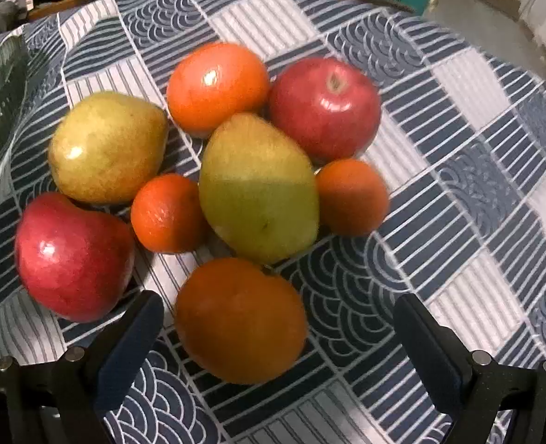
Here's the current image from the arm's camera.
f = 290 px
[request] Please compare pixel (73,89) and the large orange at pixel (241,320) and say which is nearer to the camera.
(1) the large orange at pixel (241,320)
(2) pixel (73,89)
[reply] 1
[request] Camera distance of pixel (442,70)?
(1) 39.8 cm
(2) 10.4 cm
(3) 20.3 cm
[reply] 3
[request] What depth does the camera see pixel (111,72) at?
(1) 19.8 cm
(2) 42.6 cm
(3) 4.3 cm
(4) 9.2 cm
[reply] 1
